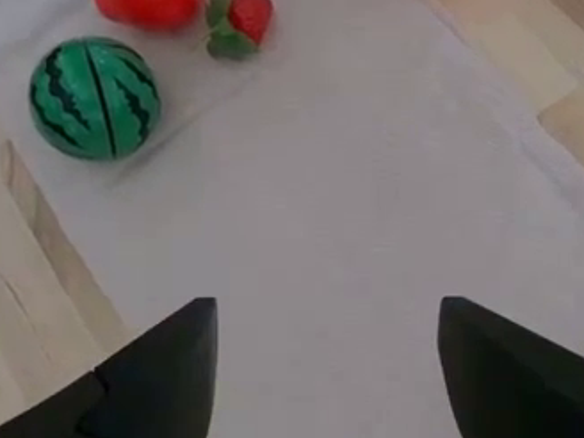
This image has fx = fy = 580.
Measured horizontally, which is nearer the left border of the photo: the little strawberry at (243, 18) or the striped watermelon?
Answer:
The striped watermelon.
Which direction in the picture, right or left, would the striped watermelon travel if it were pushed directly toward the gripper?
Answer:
Right.
